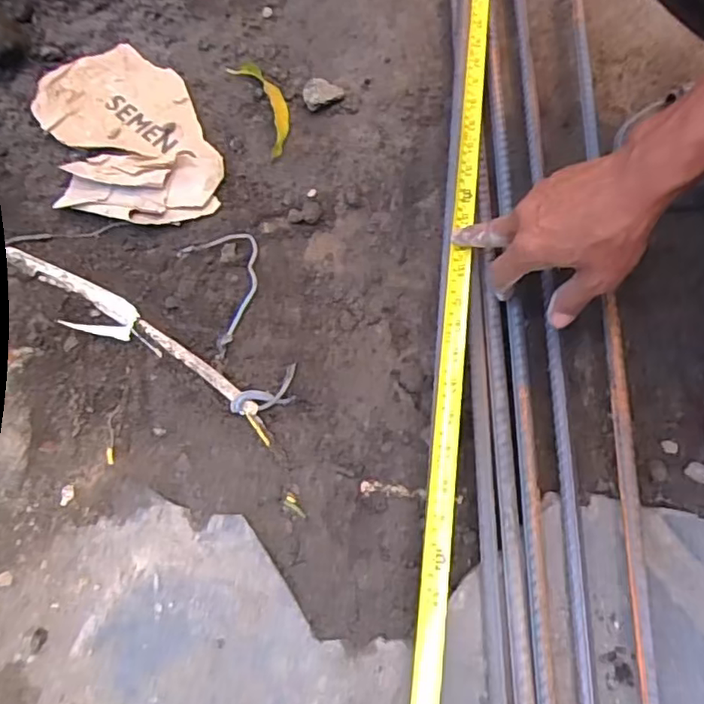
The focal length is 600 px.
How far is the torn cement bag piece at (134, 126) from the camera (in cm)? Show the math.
Opposite edges: (39, 81), (218, 208)
True size ≈ 21.4 cm
Apparent size = √((218 − 39)² + (208 − 81)²) = 219 px
Depth = focal length × true size ÷ apparent size = 600 × 21.4 ÷ 219 = 58.6 cm
